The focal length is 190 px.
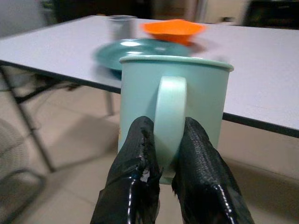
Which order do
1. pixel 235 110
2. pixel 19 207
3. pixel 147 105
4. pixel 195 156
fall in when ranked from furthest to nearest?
pixel 19 207 > pixel 235 110 > pixel 147 105 > pixel 195 156

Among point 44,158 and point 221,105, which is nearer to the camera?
point 221,105

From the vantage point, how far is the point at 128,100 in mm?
114

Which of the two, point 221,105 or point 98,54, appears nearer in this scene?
point 221,105

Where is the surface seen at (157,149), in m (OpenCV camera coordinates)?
(0.003, 0.015, 0.075)

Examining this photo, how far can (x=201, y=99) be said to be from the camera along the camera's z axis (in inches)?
4.16

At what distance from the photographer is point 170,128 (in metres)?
0.073

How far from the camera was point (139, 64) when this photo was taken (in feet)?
0.355

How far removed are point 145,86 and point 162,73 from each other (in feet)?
0.042

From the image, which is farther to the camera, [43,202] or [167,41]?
[43,202]

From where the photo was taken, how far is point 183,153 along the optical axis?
7.1 cm

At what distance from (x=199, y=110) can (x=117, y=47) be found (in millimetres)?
429

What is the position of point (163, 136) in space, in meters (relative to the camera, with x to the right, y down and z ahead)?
(0.006, 0.010, 0.074)

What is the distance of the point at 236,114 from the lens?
0.312 m

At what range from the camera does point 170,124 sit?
0.240 feet

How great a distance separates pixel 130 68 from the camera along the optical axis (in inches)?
4.53

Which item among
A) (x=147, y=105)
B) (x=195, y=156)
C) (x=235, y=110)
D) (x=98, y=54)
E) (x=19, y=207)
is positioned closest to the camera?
(x=195, y=156)

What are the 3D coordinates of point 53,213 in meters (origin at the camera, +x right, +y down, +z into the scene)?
(-0.416, 0.451, 0.833)

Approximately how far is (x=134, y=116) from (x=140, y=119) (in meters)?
0.028

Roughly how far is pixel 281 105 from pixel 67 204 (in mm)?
912

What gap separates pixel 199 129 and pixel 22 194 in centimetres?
110.2

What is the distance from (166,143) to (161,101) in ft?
0.055

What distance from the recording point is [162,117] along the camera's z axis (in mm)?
73
